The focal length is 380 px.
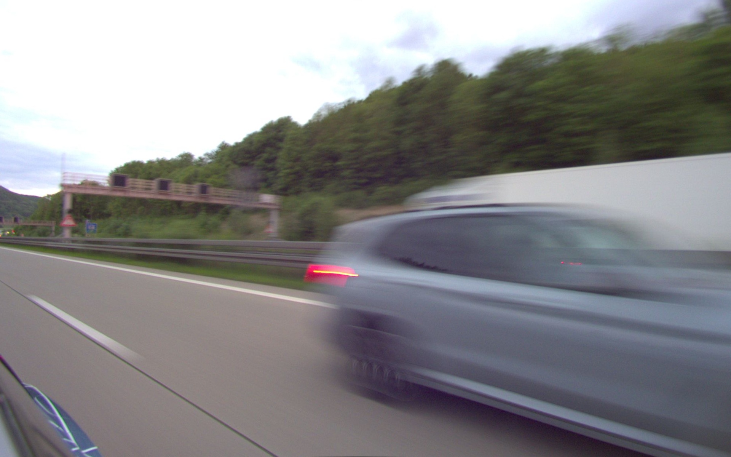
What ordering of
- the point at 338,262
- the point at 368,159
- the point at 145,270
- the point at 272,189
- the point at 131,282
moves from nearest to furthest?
the point at 338,262, the point at 131,282, the point at 145,270, the point at 368,159, the point at 272,189

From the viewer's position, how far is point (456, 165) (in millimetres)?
47793

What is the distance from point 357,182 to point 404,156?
11.1 meters

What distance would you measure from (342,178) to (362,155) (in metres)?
9.17

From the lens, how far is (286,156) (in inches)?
2815

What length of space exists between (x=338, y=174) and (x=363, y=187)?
28.7ft

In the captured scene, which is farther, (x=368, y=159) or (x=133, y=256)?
(x=368, y=159)

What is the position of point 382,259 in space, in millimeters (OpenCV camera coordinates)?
(283, 391, 4669)

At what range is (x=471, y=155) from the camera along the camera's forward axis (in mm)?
46665

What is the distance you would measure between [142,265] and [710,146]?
4188 cm

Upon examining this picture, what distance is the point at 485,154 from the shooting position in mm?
45478

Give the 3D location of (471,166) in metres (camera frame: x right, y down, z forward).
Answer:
(13.58, -7.13, 46.31)

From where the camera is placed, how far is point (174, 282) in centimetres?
1168

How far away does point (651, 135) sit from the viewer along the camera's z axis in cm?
3543

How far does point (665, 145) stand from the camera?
3373 centimetres

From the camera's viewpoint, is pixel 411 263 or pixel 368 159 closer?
pixel 411 263

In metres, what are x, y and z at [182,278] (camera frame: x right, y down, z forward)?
(-6.09, 1.70, 13.05)

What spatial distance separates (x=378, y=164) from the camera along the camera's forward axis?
2548 inches

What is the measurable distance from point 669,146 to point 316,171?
50.5 m

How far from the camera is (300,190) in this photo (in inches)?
2687

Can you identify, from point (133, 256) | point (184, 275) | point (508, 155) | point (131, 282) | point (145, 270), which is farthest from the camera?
point (508, 155)

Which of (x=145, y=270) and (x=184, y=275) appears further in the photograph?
(x=145, y=270)

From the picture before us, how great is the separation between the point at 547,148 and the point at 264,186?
5394 centimetres
